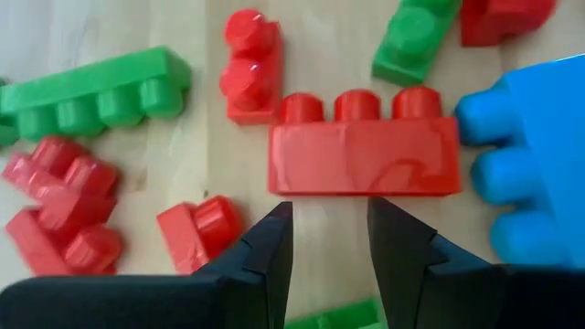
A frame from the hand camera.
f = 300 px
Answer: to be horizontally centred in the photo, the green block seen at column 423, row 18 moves left.
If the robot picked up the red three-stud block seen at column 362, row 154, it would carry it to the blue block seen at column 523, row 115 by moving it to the right in the frame.
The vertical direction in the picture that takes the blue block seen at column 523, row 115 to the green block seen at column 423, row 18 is up.
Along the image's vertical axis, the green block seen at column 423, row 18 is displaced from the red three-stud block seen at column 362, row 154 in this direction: up.
